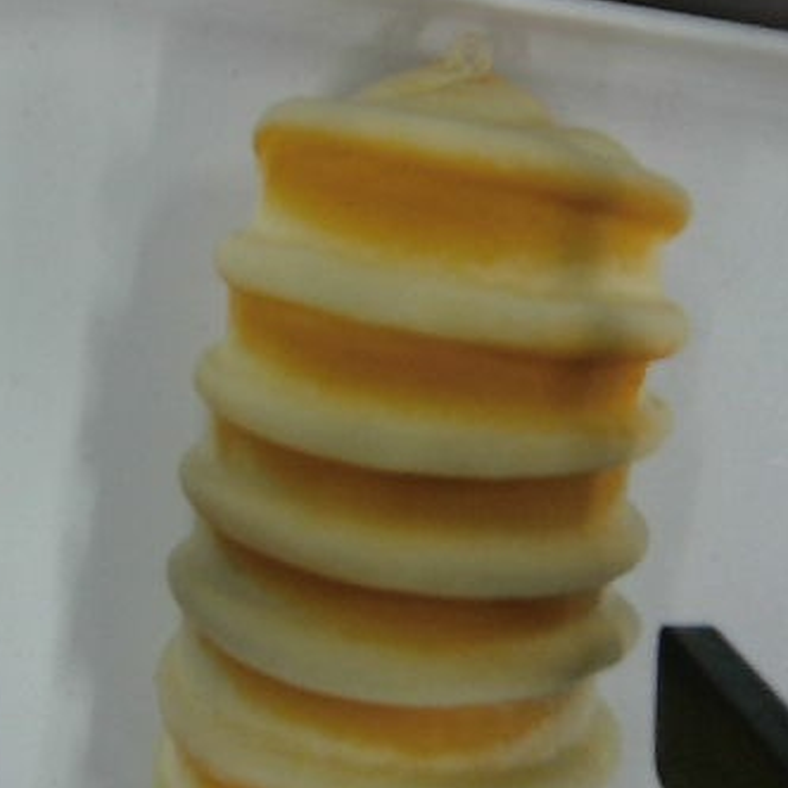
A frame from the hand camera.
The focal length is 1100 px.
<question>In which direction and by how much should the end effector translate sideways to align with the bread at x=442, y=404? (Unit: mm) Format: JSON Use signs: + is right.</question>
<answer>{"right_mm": 14}</answer>
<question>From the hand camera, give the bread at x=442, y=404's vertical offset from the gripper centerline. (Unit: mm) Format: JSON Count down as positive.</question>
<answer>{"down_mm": -43}</answer>
